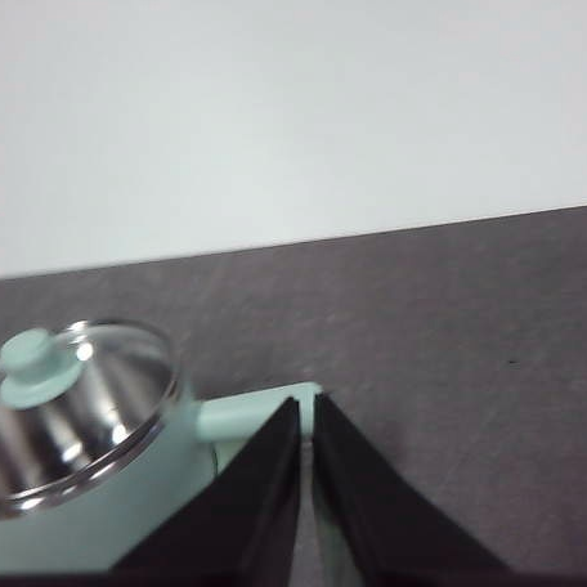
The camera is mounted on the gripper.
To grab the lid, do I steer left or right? Should be left.
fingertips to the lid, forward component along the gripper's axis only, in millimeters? The lid: 207 mm.
